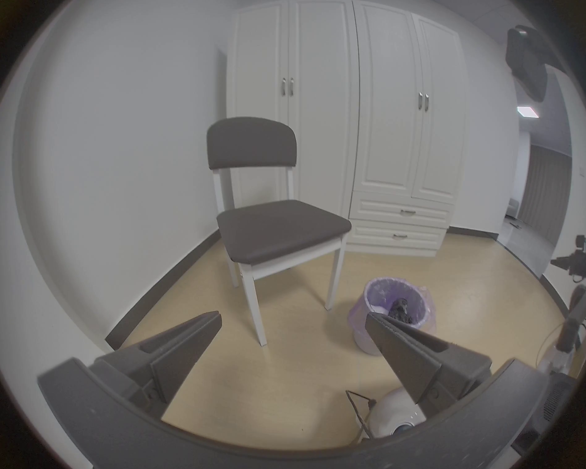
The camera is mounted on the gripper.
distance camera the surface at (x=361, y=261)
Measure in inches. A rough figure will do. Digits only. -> 41
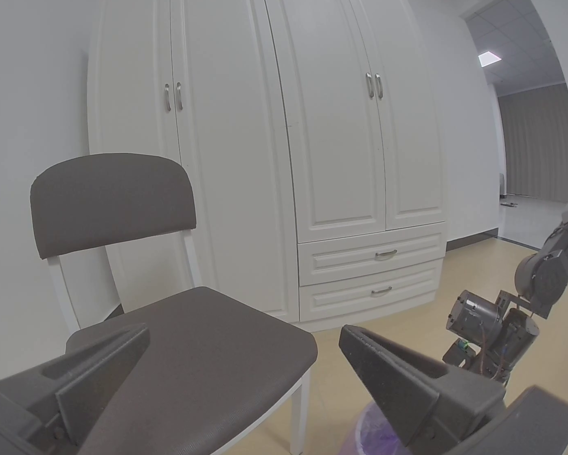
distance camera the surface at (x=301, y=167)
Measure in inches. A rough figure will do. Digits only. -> 30
